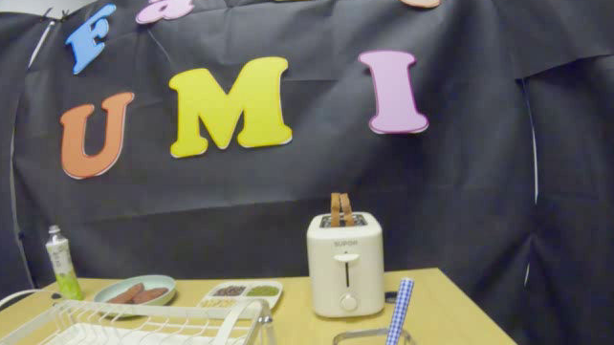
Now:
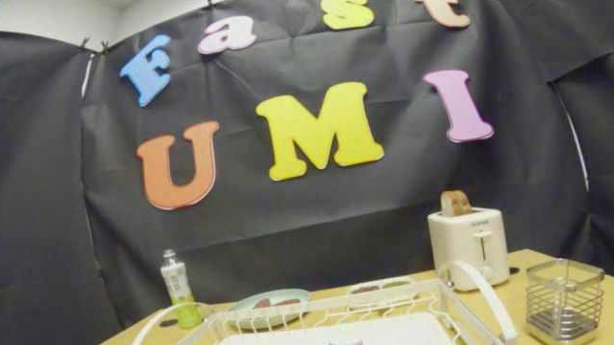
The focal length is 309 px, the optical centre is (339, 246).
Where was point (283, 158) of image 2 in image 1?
[186, 134]
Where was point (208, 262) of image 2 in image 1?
[105, 236]
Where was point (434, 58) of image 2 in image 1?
[380, 38]
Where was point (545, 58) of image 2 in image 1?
[520, 52]
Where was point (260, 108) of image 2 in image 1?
[173, 80]
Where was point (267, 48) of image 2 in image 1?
[199, 18]
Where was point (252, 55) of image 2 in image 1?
[182, 26]
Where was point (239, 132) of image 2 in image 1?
[152, 104]
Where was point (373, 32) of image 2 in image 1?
[318, 6]
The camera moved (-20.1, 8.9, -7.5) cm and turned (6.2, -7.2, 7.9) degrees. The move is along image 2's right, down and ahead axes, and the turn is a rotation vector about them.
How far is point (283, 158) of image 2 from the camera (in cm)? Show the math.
Match in image 1: (186, 134)
Lens distortion: too large to triangulate
Depth by eye ≈ 86.9 cm
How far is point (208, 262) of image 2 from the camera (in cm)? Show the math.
Match in image 1: (105, 236)
Lens distortion: too large to triangulate
Depth by eye ≈ 89.5 cm
